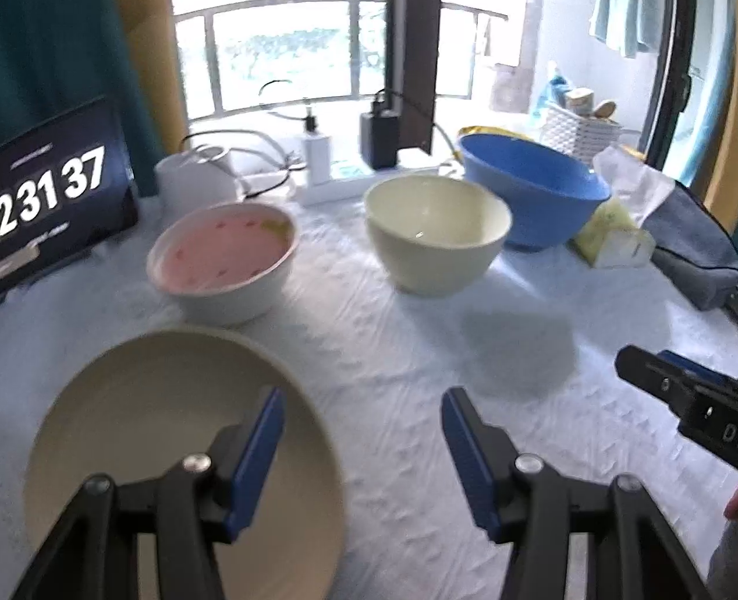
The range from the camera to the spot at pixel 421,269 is 25.3 centimetres.
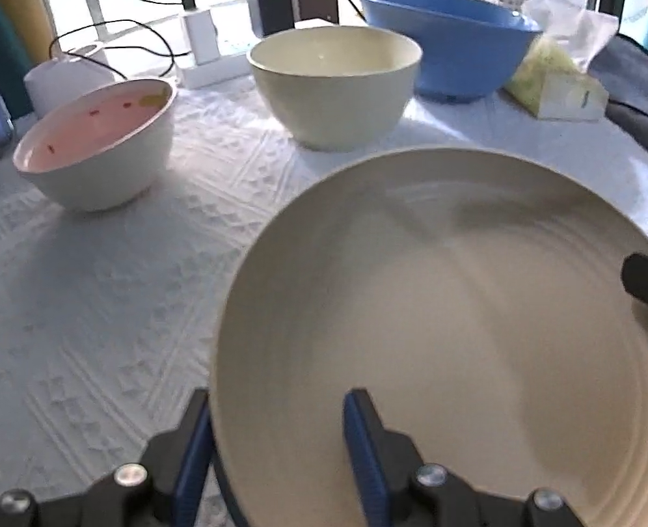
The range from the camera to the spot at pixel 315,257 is 15.6 centimetres.
